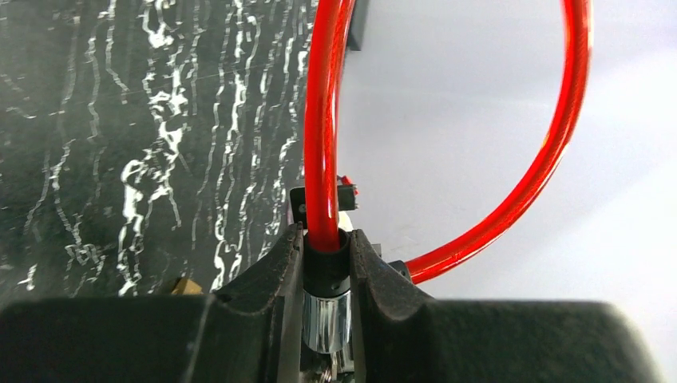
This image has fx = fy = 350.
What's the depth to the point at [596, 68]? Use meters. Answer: 0.684 m.
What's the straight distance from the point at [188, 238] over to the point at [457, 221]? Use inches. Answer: 22.5 in.
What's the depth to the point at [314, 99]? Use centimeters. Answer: 11.9 cm.
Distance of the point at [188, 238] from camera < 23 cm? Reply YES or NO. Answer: NO.
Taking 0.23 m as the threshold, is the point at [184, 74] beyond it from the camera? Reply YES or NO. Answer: YES.
